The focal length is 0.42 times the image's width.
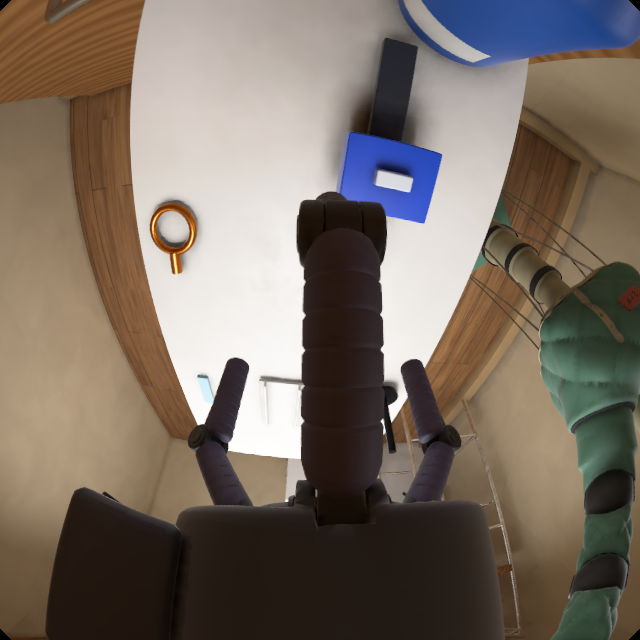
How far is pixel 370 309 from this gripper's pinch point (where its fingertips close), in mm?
90

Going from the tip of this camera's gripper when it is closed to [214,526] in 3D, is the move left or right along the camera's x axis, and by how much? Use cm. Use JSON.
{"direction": "left", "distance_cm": 2.1}

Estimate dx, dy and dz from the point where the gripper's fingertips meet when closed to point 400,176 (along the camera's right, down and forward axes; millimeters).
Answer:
(72, -137, 87)

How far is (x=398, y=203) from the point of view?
248 mm

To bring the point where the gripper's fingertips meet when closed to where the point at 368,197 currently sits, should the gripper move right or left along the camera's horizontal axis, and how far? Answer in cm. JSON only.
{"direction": "right", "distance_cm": 4.5}

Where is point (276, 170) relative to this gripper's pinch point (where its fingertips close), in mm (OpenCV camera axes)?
(-59, -193, 170)

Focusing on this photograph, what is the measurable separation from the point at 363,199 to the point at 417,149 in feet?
0.251

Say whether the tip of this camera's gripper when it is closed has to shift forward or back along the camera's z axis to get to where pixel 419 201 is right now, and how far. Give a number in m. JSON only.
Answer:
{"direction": "forward", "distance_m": 0.114}

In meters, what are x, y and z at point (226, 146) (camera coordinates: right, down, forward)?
(-0.119, -0.221, 0.277)

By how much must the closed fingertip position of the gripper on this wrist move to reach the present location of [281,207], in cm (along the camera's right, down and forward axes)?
(-5.5, -15.3, 20.2)

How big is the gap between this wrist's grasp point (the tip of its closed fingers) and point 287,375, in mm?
429

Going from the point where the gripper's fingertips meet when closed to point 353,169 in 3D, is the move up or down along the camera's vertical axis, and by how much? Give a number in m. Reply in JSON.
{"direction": "up", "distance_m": 0.147}

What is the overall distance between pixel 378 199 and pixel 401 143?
0.063 m

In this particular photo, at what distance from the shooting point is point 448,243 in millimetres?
360

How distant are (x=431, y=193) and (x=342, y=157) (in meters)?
0.100

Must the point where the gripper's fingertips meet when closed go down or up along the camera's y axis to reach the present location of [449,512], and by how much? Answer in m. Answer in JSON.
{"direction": "down", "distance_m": 0.030}

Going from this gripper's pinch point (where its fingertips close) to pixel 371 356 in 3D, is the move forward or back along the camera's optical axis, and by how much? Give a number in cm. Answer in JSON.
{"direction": "back", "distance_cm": 9.2}

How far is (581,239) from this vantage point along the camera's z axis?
1.078m

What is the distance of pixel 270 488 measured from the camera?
2.560 metres

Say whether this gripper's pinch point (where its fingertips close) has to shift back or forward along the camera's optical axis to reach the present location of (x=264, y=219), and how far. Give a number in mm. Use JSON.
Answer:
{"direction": "forward", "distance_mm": 212}
